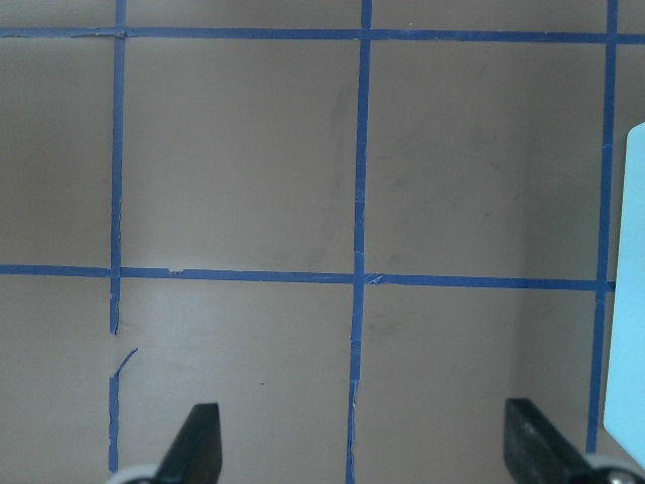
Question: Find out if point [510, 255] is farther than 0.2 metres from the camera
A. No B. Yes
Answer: B

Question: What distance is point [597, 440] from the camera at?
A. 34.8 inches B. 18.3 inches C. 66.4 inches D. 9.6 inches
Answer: B

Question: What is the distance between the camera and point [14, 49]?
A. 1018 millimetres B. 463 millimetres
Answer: B

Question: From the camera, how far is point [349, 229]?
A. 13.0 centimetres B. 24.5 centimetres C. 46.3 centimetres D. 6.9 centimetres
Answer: C

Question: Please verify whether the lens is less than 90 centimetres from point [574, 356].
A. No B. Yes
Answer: B

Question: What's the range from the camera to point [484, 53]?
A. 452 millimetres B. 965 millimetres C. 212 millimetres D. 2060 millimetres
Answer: A

